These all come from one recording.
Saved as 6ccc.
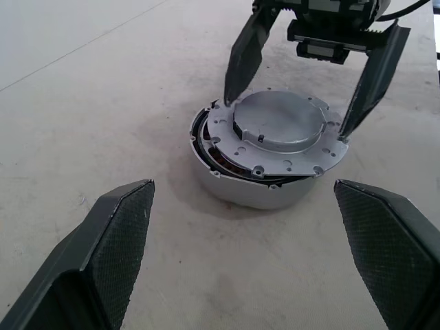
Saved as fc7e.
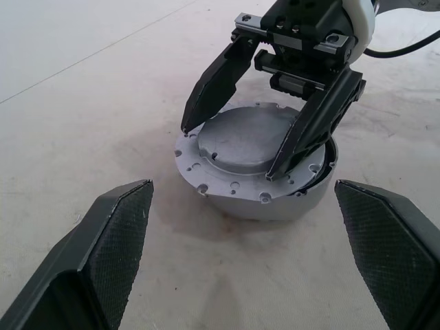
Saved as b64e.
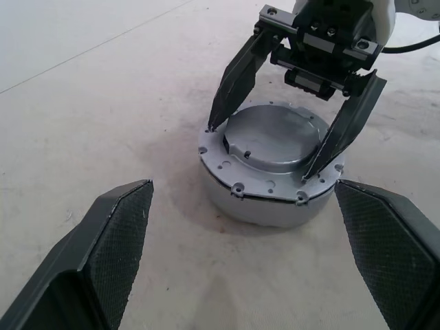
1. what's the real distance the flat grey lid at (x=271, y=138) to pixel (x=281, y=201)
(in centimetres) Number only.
4.2
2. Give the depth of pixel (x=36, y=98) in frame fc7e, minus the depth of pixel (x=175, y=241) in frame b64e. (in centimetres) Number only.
11.0
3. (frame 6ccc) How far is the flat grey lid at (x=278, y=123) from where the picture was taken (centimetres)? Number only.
16.8
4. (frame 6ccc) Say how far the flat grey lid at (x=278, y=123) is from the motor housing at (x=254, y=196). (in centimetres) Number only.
4.8
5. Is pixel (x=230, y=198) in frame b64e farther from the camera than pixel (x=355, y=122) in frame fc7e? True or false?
False.
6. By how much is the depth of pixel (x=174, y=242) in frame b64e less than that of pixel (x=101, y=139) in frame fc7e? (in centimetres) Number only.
6.7
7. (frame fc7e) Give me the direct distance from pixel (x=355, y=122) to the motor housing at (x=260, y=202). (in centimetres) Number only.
15.7
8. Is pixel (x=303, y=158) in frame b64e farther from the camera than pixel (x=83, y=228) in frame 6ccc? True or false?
True.
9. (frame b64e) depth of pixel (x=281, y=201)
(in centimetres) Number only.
14.7
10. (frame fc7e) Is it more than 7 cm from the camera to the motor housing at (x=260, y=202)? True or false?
True.
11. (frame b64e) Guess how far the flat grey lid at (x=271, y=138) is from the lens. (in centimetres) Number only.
16.8
